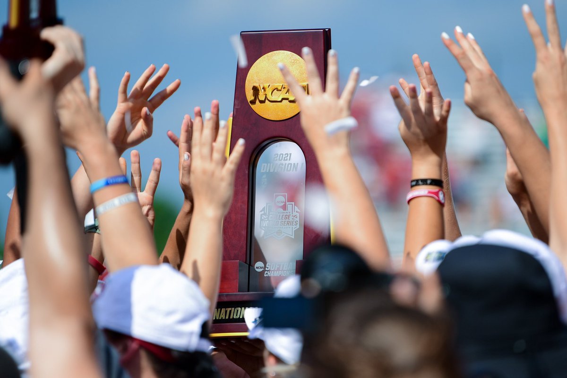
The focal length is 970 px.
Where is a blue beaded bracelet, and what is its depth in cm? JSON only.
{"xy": [107, 182], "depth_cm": 167.0}
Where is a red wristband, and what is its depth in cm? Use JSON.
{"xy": [427, 193], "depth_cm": 181.7}
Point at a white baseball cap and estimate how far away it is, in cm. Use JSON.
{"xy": [155, 307], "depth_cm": 146.4}
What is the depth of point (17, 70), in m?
1.390
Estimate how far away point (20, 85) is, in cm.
134.7
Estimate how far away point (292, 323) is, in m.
1.303
